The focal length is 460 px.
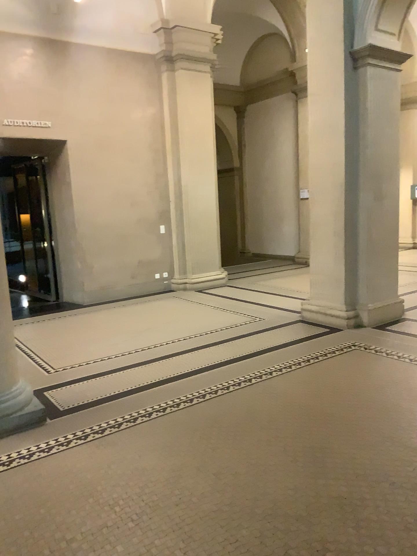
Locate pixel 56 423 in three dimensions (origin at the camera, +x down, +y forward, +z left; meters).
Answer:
(1.12, 3.40, 1.11)

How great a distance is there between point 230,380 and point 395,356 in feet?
5.24

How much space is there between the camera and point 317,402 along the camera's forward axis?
11.7ft

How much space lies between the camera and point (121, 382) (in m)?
4.14

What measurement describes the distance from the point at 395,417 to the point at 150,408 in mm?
1788

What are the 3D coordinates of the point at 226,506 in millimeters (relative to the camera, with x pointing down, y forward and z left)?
(1204, 2377, -94)

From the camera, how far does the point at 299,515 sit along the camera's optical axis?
7.50 ft

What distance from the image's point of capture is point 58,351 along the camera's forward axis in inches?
191

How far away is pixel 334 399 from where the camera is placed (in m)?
3.57

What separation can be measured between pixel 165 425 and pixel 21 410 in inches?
42.1

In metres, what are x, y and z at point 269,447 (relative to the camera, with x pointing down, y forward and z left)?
(1.11, 2.92, -0.39)

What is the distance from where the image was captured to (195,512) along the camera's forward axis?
234 centimetres

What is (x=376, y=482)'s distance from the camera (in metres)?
2.50

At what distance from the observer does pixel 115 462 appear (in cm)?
283

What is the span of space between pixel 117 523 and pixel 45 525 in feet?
1.19

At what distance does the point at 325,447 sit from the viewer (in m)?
2.88
